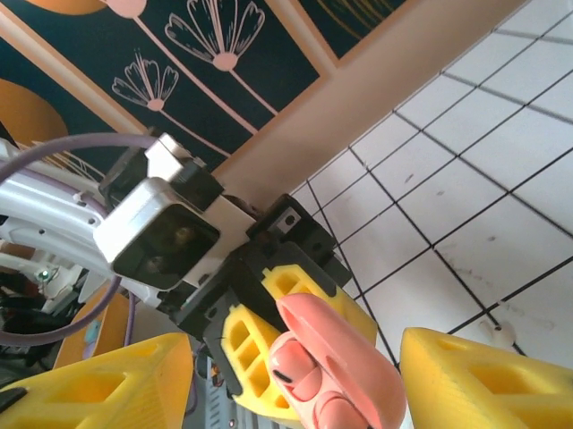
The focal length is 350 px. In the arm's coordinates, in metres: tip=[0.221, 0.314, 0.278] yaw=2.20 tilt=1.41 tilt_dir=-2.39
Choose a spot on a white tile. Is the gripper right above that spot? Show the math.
White tile: pixel (446, 200)
Where the gripper would land: (348, 388)
Error right in the picture ≈ 0.057 m
Error up in the picture ≈ 0.304 m
Picture right, in the arm's axes = (cos(yaw), sin(yaw)) = (cos(2.20), sin(2.20)) = (-0.589, 0.808)
Picture up, in the arm's axes = (-sin(yaw), cos(yaw)) = (-0.808, -0.589)
Move = error right × picture right + error up × picture up = 0.057 × (-0.589, 0.808) + 0.304 × (-0.808, -0.589) = (-0.279, -0.133) m
Goal = tip + move = (0.221, 0.314) + (-0.279, -0.133) = (-0.058, 0.181) m
Distance to move = √((-0.279)² + (-0.133)²) = 0.309 m
Lined up (within 0.02 m)? 0.309 ≥ 0.02, so no
